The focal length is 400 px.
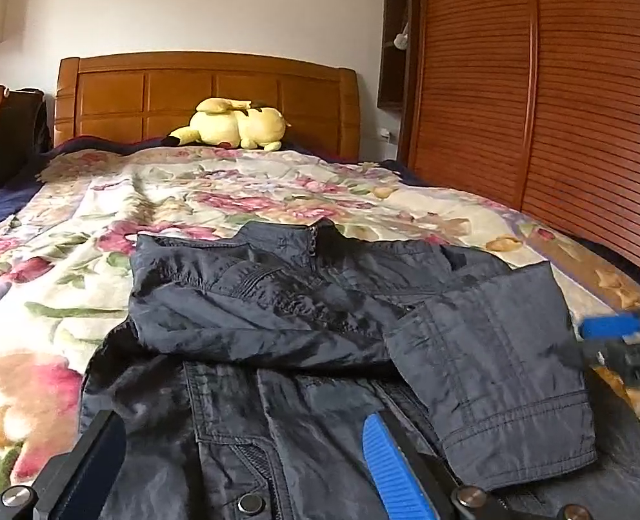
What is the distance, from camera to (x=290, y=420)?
258mm

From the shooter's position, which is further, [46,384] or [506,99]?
[506,99]

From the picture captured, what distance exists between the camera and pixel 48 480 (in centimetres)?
6.3

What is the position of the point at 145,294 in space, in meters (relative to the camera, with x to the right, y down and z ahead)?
(-0.172, 0.032, 0.368)

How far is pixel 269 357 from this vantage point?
309 mm

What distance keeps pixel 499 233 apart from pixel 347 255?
437mm

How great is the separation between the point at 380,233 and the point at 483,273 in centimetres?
26.4

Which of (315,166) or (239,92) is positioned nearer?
(315,166)

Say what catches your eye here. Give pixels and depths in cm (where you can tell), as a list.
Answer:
- headboard (209, 90): 163.1 cm
- dark jacket (254, 400): 27.8 cm
- wardrobe (577, 77)
- plush toy (235, 126): 148.8 cm

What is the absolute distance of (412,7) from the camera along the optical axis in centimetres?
148.7

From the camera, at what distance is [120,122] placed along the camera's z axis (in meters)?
1.506

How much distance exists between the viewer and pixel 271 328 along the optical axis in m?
0.323

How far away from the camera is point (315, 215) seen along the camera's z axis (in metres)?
0.862

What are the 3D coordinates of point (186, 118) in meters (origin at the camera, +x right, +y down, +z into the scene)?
(-0.559, -0.642, 1.615)

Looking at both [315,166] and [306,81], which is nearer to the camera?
[315,166]

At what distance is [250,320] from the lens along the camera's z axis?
36.3 centimetres

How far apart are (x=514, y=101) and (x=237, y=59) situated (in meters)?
1.193

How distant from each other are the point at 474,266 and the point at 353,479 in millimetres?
441
